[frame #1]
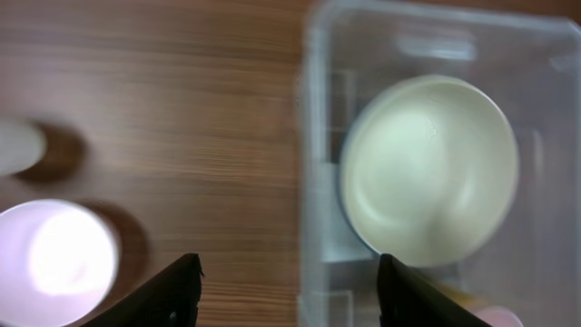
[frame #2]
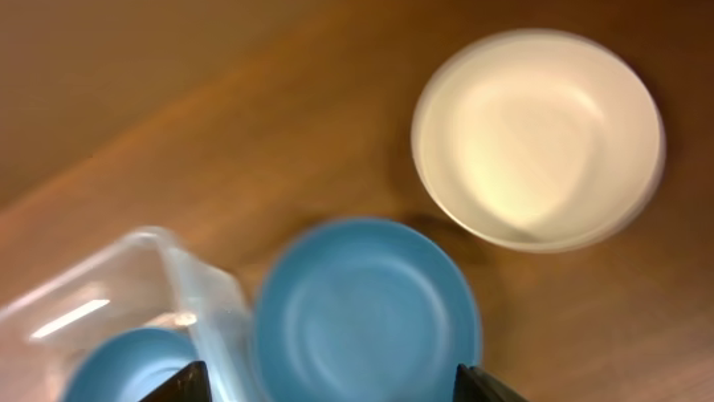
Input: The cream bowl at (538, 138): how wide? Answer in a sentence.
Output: I'd say 8.5 inches.
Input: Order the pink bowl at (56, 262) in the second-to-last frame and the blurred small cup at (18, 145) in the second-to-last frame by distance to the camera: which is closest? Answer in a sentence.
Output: Pretty sure it's the blurred small cup.
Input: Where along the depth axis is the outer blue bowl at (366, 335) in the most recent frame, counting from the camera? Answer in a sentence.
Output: It's about 16.2 inches away.
